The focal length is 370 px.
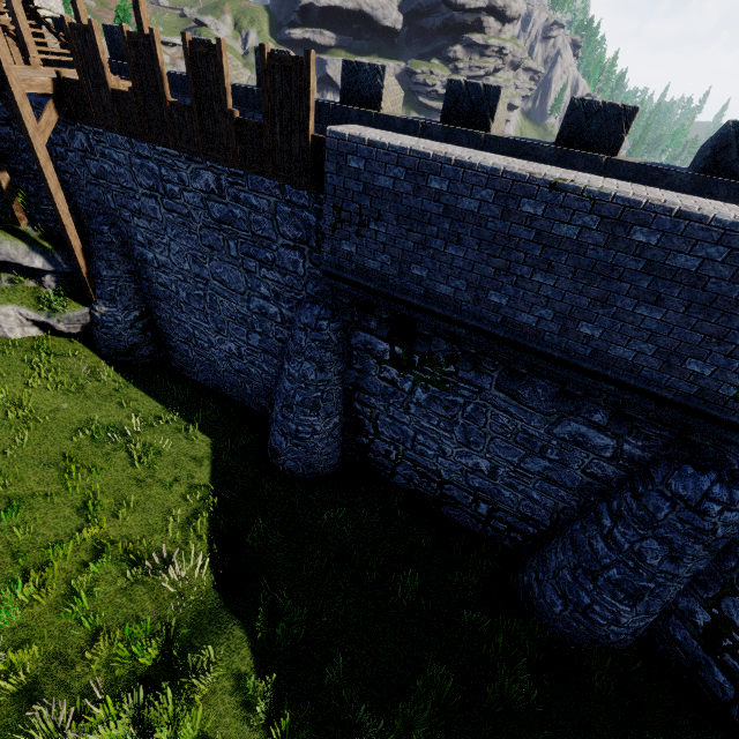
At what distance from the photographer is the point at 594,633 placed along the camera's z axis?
24.7 feet

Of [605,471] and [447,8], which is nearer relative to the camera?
[605,471]

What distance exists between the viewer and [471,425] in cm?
873

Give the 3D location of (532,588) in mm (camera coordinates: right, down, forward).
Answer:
(3786, 5071, 8562)

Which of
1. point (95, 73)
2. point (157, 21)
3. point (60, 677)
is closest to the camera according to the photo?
point (60, 677)

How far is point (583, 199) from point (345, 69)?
8033 millimetres

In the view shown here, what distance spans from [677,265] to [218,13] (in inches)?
3920

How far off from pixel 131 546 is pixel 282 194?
28.4 feet

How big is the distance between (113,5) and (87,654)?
10508 centimetres

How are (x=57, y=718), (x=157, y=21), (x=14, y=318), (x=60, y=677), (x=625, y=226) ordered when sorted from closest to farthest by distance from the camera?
(x=625, y=226)
(x=57, y=718)
(x=60, y=677)
(x=14, y=318)
(x=157, y=21)

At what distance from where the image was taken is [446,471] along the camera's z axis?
9969 mm

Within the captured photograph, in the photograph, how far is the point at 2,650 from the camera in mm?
6309

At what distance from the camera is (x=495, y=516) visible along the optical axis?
988 cm

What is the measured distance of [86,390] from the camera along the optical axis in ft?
38.8

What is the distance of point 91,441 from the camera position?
10.4 metres

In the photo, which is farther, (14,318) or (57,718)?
(14,318)

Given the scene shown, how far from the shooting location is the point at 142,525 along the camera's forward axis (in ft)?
29.3

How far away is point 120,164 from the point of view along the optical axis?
1027 cm

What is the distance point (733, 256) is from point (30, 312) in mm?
17866

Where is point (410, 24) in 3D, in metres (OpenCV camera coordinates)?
(8.33, -70.02, 75.06)

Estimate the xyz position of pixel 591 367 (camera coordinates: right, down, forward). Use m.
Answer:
(3.69, -0.03, 6.14)

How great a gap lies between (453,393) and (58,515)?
946 cm

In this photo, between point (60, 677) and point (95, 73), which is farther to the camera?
point (95, 73)
